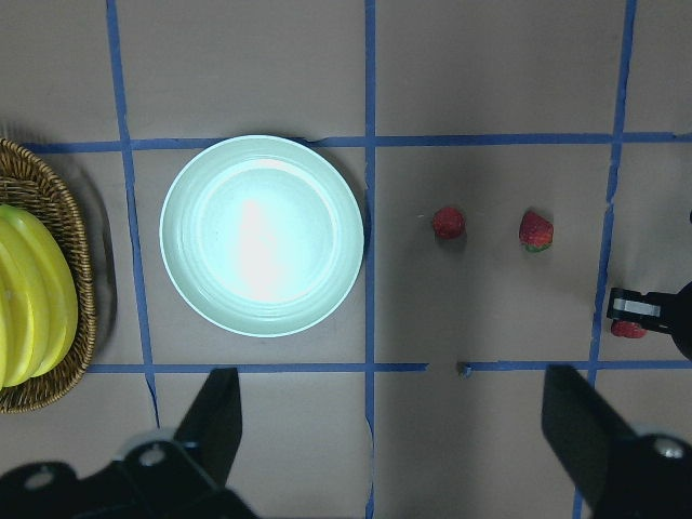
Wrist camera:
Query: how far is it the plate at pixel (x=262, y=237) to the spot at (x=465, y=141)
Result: 219 mm
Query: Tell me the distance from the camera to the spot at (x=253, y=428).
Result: 556 mm
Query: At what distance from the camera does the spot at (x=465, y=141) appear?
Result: 485 mm
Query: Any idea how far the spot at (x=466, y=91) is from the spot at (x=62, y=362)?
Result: 484 mm
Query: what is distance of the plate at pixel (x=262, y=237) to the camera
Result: 501 mm
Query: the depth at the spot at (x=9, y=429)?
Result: 559 mm
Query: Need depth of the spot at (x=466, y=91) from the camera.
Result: 474 mm
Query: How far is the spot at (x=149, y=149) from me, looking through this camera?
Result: 488 mm
